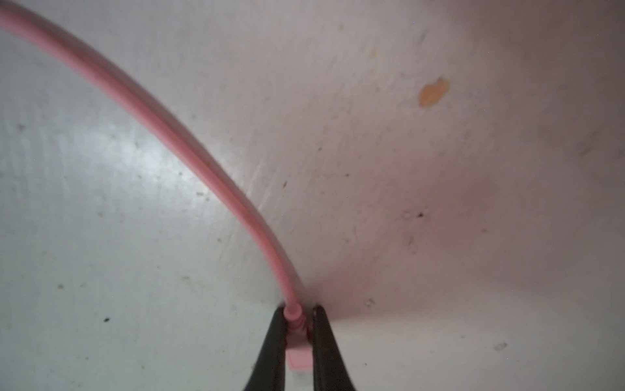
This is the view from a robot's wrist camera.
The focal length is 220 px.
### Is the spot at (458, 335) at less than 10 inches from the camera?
yes

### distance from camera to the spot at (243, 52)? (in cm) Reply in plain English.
The spot at (243, 52) is at a depth of 5.3 centimetres.

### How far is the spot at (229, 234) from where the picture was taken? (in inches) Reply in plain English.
From the viewpoint of this photo, the spot at (229, 234) is 3.0 inches away.

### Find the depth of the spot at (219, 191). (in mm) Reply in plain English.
From where the picture was taken, the spot at (219, 191) is about 69 millimetres away.

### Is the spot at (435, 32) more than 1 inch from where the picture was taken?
yes

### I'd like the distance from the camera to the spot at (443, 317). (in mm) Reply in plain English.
The range from the camera to the spot at (443, 317) is 98 millimetres.

